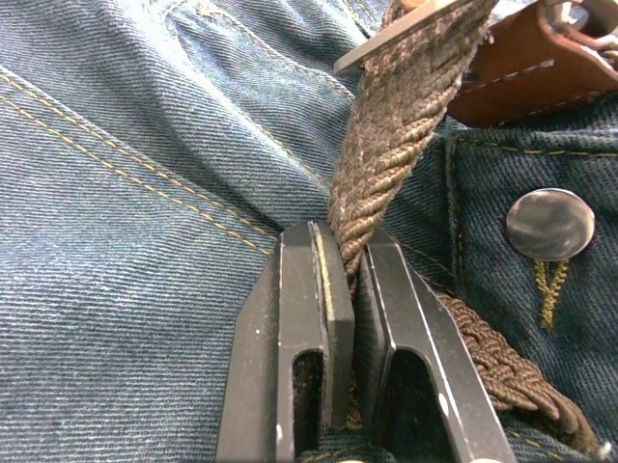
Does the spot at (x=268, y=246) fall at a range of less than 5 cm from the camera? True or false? false
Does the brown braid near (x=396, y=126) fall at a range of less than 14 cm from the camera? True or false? true
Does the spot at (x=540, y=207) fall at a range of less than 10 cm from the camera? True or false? true
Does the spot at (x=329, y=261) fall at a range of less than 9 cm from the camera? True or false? true
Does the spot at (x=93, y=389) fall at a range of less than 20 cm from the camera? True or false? true
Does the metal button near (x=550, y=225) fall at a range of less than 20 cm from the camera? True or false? true
